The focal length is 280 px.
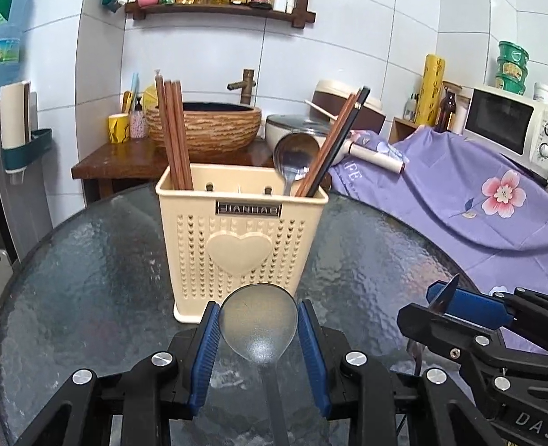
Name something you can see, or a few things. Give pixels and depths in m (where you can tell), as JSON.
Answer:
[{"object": "metal spoon", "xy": [292, 157], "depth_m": 0.260}, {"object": "round textured glass table", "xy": [83, 276]}, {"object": "translucent plastic spoon", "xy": [259, 330], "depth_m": 0.120}, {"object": "cream utensil holder", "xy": [242, 236], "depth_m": 0.230}]

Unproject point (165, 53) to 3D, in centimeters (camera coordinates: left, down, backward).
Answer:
(43.5, -70.8, -91.4)

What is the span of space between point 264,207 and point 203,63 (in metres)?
1.03

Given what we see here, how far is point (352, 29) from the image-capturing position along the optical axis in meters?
0.98

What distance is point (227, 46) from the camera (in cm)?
95.2

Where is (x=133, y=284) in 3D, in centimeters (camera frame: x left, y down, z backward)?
(18.0, 7.8, -31.2)

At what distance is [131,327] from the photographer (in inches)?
10.07

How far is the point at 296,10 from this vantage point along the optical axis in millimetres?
870

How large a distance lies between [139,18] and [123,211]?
36.46 inches

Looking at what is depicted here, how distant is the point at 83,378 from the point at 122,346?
0.709 ft

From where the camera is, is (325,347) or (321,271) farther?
(321,271)

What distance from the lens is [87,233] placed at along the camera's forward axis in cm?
38.7

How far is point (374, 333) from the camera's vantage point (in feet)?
0.99

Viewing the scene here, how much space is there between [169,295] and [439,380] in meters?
0.31

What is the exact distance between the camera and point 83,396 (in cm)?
5.0

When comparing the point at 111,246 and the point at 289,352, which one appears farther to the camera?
the point at 111,246

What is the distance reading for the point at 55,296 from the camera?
0.26 meters

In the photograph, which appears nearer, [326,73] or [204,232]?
[204,232]
